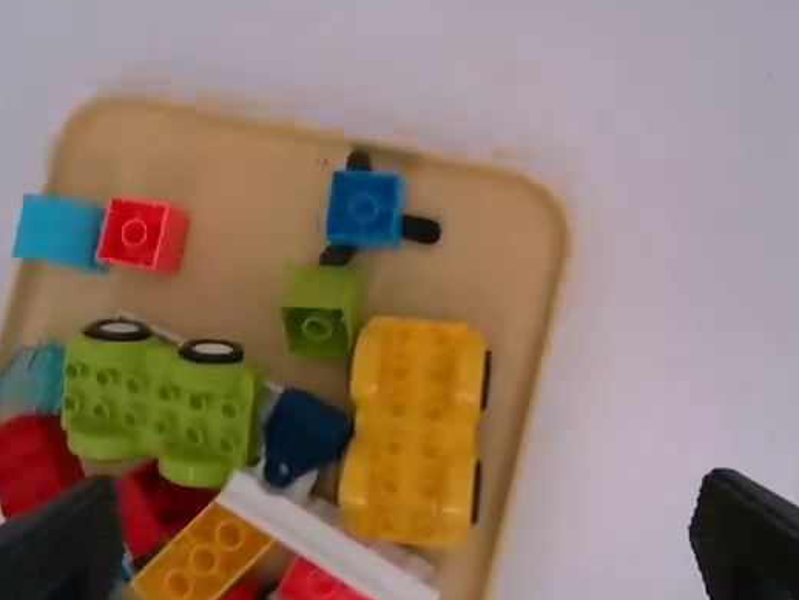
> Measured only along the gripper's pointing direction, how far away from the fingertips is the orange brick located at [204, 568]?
About 112 mm along the axis.
